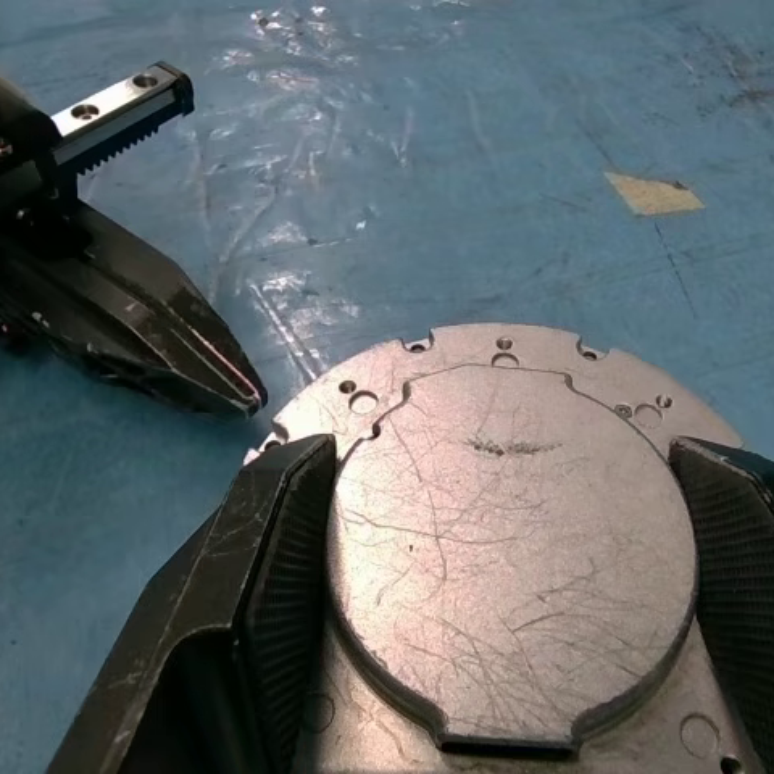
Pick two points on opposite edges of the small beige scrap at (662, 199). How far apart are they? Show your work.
True span ≈ 2.8 cm
Opposite edges: (618, 192), (704, 206)
Apparent span = √((704 − 618)² + (206 − 192)²) = 87 px
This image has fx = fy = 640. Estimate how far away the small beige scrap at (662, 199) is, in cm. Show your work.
Distance from the camera = focal length × true span ÷ apparent span = 640 × 2.8 ÷ 87 = 20.6 cm
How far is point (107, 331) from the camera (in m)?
0.14
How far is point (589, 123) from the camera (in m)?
0.24
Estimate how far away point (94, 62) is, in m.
0.29
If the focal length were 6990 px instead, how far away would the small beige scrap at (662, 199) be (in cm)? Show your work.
Distance from the camera = focal length × true span ÷ apparent span = 6990 × 2.8 ÷ 87 = 225.0 cm
